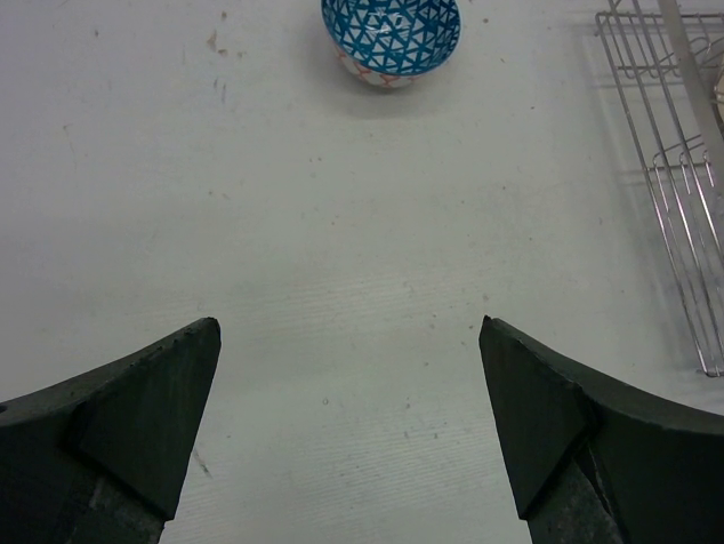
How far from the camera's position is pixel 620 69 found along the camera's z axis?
18.33 inches

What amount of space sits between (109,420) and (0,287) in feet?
1.052

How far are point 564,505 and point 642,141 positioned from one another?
473 millimetres

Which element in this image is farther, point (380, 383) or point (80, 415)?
point (380, 383)

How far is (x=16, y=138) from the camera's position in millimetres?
350

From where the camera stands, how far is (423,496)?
1.113 feet

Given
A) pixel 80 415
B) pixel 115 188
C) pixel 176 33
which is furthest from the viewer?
pixel 176 33

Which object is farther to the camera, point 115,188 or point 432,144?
point 432,144

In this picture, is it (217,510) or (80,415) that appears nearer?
(80,415)

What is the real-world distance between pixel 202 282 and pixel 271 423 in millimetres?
120

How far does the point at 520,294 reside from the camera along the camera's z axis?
1.280 feet

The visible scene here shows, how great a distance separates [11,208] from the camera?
1.109 feet

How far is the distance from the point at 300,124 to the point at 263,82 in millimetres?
50

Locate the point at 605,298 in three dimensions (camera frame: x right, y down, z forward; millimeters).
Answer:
(225, 25, 403)

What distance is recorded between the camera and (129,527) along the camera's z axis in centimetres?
9.4

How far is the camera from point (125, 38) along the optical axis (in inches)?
15.10

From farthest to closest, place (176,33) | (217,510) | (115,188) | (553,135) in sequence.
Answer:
(553,135), (176,33), (115,188), (217,510)

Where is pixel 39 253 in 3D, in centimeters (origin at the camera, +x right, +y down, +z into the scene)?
(-24.1, -1.4, 33.4)

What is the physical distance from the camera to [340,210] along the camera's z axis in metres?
0.380

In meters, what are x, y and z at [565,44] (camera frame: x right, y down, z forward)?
(0.215, -0.240, 0.462)

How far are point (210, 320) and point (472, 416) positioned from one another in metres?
0.275

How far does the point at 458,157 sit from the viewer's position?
16.16 inches

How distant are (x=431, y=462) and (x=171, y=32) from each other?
1.392 ft
